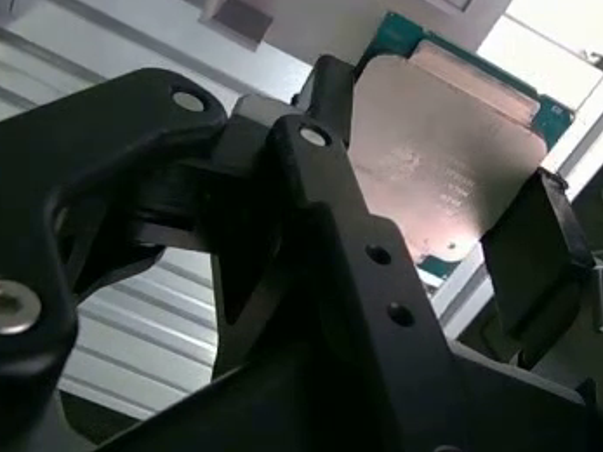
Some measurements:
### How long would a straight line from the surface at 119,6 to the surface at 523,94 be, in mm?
323 millimeters

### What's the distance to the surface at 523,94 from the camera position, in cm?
13.4 centimeters

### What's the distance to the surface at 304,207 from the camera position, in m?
0.090 meters

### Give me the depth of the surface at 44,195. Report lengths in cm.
7.8 centimeters

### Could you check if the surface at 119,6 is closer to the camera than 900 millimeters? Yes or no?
yes

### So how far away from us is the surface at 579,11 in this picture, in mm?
357 millimeters

